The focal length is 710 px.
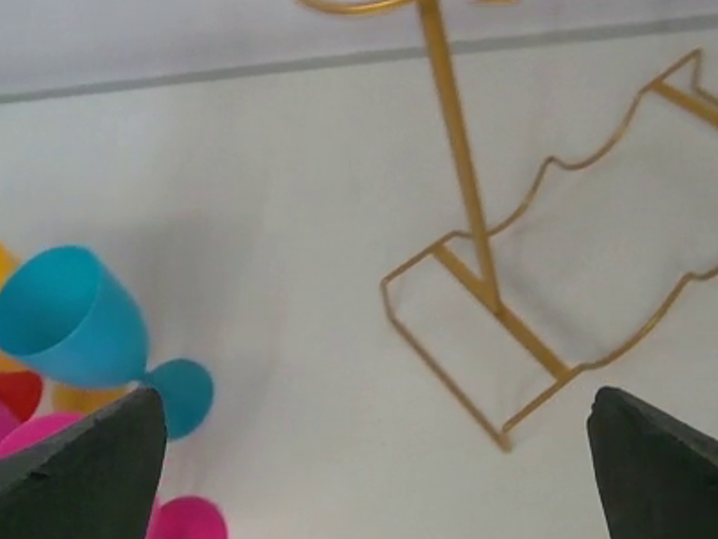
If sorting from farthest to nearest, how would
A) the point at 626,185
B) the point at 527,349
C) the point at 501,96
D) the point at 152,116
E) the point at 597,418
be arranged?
the point at 152,116 → the point at 501,96 → the point at 626,185 → the point at 527,349 → the point at 597,418

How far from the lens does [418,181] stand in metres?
0.646

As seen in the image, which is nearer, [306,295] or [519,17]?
[306,295]

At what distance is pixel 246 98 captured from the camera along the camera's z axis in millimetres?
770

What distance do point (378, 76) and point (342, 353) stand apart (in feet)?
1.026

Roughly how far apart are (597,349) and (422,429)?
0.469ft

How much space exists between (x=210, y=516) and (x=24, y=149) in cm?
51.3

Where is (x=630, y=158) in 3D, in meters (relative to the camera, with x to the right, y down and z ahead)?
(0.231, -0.094, 0.601)

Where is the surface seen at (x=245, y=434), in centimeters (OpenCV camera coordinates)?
(-9.0, 13.1, 55.2)

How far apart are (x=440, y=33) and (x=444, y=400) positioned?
0.298 metres

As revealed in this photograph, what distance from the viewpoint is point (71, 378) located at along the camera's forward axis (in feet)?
1.531

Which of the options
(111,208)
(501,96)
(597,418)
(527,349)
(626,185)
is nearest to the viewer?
(597,418)

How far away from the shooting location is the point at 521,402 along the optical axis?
508 millimetres

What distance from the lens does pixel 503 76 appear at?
2.266 feet

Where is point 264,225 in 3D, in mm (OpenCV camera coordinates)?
(-87, -40, 665)

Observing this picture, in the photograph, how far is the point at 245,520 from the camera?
0.513 m

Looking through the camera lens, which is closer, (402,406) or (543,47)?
(402,406)

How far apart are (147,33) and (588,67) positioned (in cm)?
47.3

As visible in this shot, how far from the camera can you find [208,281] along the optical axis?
25.46 inches

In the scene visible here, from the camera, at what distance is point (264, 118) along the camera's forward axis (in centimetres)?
74.4

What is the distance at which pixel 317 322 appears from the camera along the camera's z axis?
23.29 inches

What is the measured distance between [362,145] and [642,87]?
0.261m

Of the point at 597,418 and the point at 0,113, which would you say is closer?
the point at 597,418
